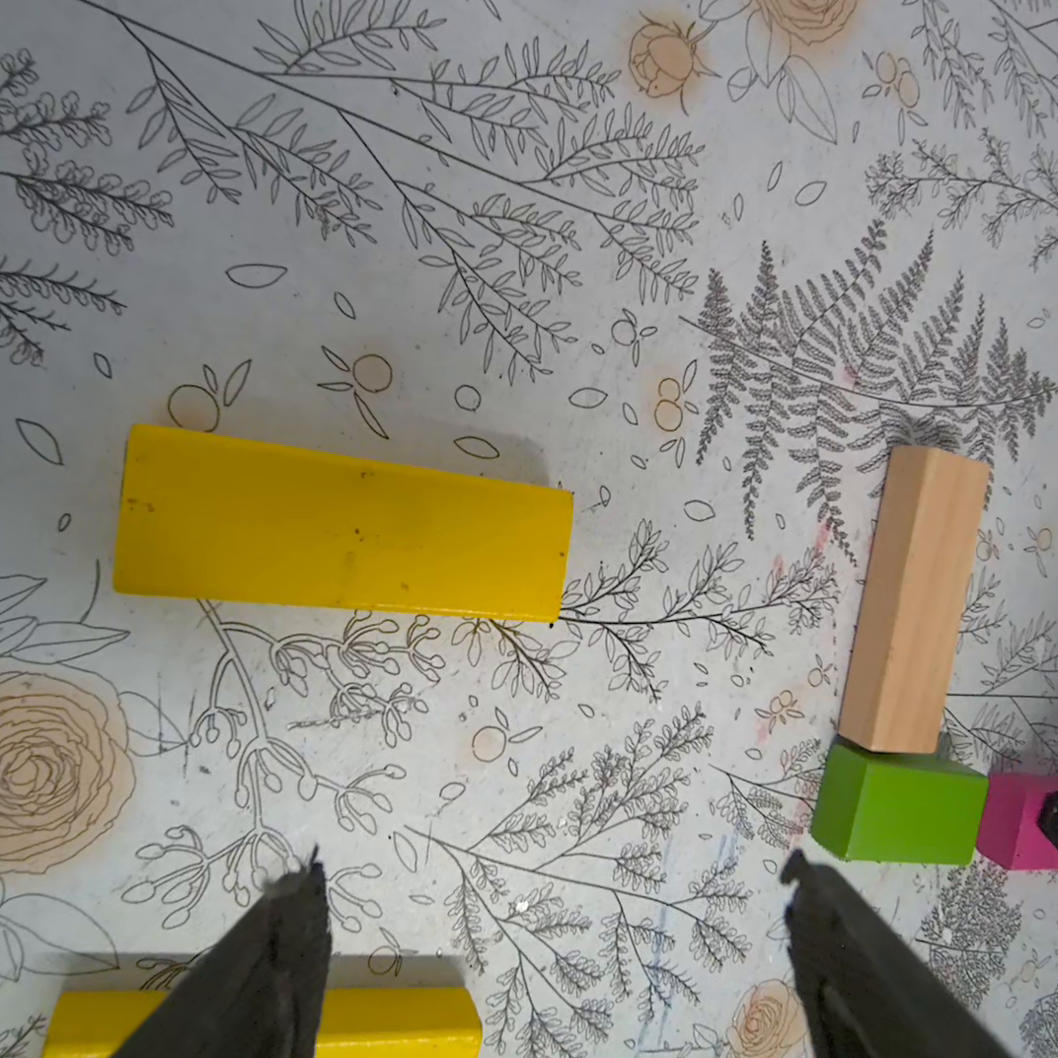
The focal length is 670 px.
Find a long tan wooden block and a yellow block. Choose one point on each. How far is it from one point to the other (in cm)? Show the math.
Long tan wooden block: pixel (912, 586), depth ≈ 20.1 cm
Yellow block: pixel (248, 521), depth ≈ 12.8 cm
Difference across the image ≈ 16.9 cm
Depth difference = 20.1 - 12.8 = 7.3 cm
Straight-line distance = √(difference across the image² + depth difference²) = √(16.9² + 7.3²) = 18.4 cm
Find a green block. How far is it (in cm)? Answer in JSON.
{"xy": [899, 804], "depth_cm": 20.7}
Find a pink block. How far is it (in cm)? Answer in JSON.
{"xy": [1018, 846], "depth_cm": 23.4}
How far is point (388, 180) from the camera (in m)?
0.145
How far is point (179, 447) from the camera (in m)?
0.122
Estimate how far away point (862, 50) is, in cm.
19.2
